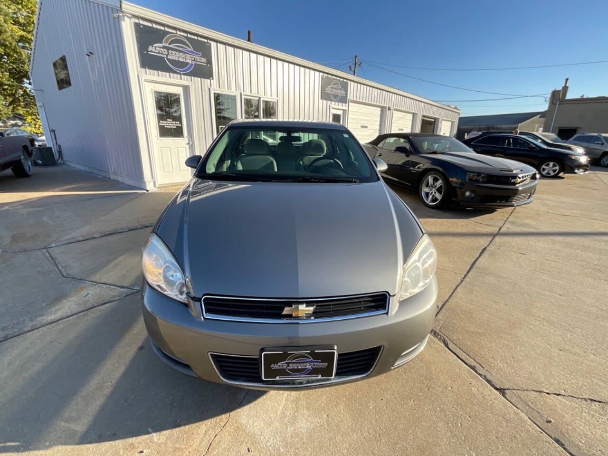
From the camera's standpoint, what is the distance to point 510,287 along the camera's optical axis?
106 inches

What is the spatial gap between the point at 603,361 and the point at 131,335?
318 centimetres

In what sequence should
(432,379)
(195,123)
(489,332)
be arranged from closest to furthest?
(432,379) → (489,332) → (195,123)

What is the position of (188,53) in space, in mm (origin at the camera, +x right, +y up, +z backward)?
(-2575, 3875, -6227)

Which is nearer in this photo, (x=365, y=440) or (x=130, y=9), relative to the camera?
(x=365, y=440)

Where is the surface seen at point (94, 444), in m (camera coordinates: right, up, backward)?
(-0.98, -1.01, -1.30)

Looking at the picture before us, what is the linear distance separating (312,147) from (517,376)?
2333 mm

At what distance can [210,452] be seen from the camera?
1.28 m

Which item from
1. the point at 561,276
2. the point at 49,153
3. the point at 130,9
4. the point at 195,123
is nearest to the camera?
the point at 561,276

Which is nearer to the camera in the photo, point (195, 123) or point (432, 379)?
point (432, 379)

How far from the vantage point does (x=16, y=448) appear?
1267 mm

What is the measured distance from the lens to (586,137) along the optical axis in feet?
48.8

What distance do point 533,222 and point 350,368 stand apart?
4948 millimetres

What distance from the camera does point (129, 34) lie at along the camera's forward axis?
5414mm

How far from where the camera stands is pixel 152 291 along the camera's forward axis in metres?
1.38

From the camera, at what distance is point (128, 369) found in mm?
1699

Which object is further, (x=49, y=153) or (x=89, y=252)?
(x=49, y=153)

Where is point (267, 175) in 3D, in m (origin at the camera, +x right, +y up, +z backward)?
(-0.29, 0.42, -2.23)

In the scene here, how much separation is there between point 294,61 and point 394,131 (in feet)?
23.4

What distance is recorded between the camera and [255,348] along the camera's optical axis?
3.91 feet

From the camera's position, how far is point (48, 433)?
133 centimetres

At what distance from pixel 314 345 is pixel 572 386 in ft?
5.46

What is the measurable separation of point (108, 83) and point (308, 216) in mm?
7079
